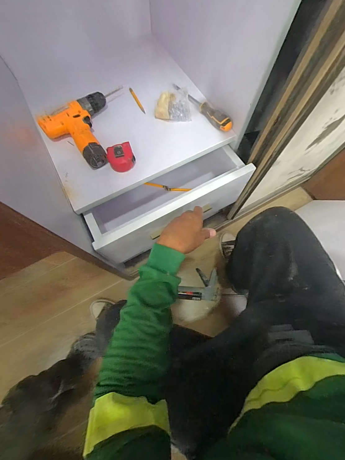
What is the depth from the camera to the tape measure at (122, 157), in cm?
49.8
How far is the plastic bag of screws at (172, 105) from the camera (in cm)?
55.7
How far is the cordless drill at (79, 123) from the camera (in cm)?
54.0
